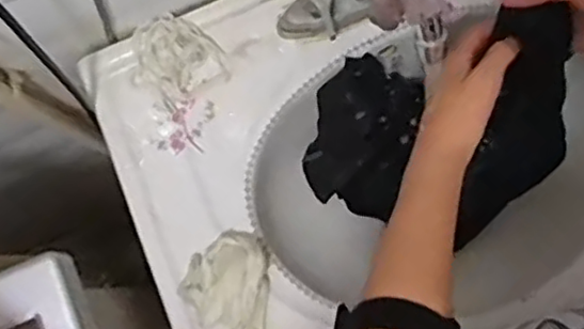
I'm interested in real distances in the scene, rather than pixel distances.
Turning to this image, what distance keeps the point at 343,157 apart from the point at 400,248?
26.0 cm

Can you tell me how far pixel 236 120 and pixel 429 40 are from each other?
0.895 feet

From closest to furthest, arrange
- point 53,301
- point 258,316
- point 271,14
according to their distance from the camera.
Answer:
point 53,301 < point 258,316 < point 271,14

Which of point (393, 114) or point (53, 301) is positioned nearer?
point (53, 301)

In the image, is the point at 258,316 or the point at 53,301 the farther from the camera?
the point at 258,316

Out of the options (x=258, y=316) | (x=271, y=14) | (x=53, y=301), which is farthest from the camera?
(x=271, y=14)

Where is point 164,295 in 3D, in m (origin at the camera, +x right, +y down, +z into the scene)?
(-0.117, 0.121, 0.685)

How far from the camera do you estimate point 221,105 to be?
0.719 m

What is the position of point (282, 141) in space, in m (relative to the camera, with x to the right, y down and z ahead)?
(-0.010, -0.026, 0.768)

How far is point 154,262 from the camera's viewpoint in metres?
0.696

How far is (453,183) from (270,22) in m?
0.310

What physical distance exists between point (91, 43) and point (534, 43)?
0.432 metres

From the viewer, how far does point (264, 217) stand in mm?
703

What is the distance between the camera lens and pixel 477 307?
0.681 meters

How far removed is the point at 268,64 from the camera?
0.728 m

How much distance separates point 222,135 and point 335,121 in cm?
11.9

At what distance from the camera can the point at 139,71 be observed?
2.384 ft

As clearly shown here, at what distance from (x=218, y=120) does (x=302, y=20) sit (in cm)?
13.2

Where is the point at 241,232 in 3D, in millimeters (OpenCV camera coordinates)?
(-47, 65, 695)

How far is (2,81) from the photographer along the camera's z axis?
69.9cm

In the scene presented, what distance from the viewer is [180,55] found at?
27.72 inches

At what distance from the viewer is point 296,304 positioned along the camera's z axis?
0.675 m
